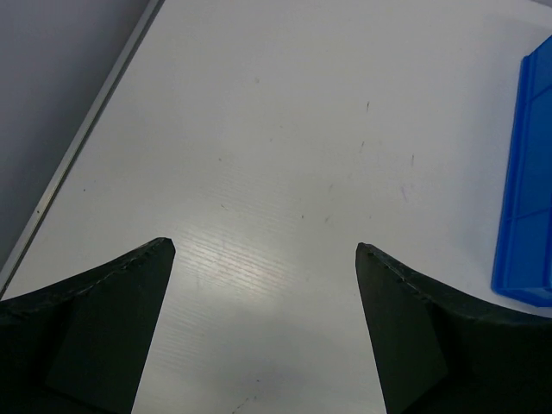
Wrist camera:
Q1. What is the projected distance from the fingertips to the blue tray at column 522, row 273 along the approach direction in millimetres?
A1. approximately 86 millimetres

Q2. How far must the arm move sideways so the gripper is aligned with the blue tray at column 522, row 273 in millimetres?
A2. 254 millimetres right

